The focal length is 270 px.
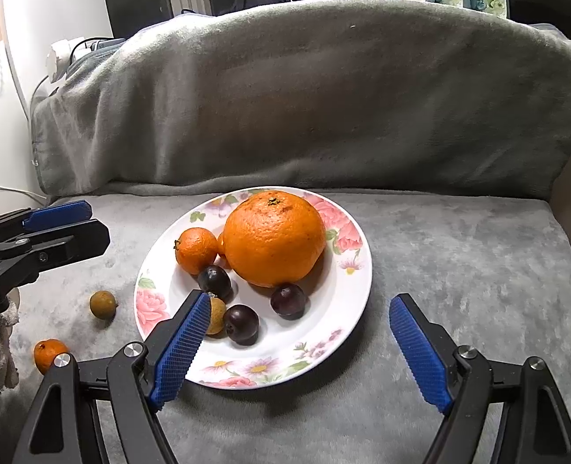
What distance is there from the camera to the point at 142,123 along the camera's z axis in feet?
0.928

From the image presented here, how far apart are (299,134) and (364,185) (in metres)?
0.088

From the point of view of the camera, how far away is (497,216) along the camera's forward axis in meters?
0.209

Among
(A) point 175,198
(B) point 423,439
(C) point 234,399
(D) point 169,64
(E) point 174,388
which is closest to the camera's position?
(E) point 174,388

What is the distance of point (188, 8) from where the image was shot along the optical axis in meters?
0.719

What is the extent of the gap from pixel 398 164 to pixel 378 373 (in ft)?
0.646

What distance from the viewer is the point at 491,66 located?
0.494 ft

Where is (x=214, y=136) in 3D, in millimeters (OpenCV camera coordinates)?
(-76, -101, 271)

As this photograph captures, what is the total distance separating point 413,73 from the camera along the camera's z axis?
184 mm

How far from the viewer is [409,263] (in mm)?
199

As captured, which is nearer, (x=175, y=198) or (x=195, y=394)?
(x=195, y=394)

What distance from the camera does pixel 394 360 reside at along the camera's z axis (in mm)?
149

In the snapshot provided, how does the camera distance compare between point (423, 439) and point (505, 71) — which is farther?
point (505, 71)

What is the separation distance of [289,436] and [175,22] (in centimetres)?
37.6

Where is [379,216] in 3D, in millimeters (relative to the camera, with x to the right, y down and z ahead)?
(87, -14, 242)

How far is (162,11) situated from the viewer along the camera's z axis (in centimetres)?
68.5

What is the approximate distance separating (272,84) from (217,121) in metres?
0.070

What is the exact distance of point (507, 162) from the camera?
0.667 feet

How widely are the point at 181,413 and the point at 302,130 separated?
0.858 ft

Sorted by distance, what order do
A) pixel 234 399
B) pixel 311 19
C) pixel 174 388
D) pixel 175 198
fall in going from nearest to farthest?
pixel 174 388, pixel 234 399, pixel 311 19, pixel 175 198

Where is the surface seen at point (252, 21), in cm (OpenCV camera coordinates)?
(-3.2, -18.3, 18.4)

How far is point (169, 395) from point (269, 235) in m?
0.116

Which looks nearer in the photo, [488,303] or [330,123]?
[488,303]
